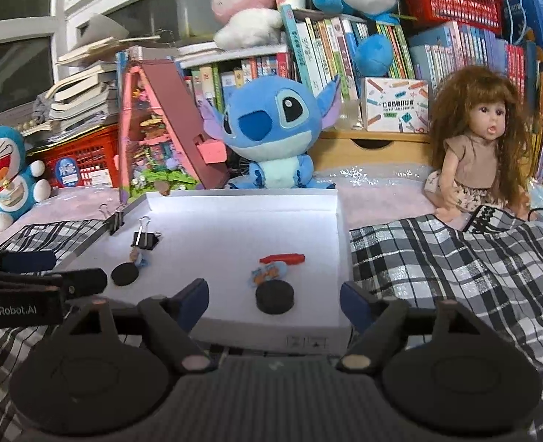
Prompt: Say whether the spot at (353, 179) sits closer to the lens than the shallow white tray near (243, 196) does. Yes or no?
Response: No.

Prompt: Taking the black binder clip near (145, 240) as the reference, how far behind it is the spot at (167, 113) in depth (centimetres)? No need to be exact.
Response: 5cm.

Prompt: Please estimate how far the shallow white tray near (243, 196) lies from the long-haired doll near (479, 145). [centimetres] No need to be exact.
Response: 36cm.

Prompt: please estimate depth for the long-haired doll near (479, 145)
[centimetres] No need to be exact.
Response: 31cm.

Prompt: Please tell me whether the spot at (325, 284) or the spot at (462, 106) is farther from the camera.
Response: The spot at (462, 106).

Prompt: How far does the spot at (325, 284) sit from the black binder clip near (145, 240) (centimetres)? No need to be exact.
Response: 22cm.

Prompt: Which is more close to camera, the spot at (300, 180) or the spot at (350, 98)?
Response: The spot at (300, 180).

